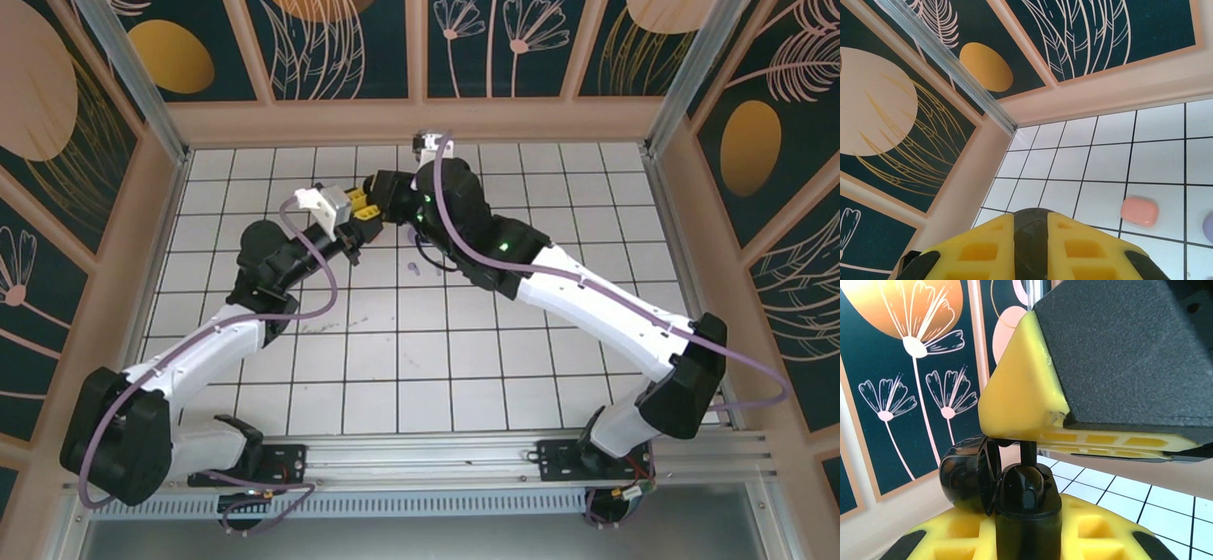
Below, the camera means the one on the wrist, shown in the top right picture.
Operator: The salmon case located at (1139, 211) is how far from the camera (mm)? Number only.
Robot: 401
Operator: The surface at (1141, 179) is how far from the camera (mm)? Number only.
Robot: 452
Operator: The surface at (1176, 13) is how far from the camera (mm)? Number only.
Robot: 402
